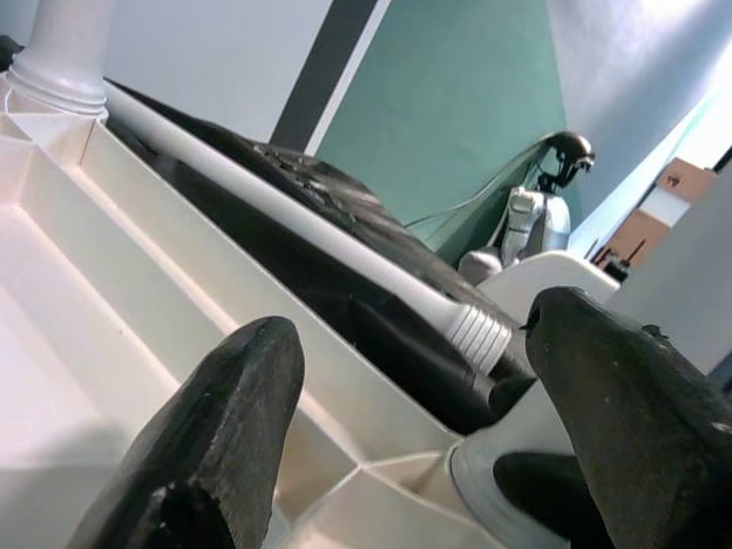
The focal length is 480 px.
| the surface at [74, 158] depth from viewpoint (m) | 0.265 |
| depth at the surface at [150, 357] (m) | 0.176 |
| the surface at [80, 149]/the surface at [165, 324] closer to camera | surface at [165, 324] |
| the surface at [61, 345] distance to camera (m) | 0.168 |
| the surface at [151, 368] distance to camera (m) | 0.172 |
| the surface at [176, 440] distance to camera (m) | 0.060 |
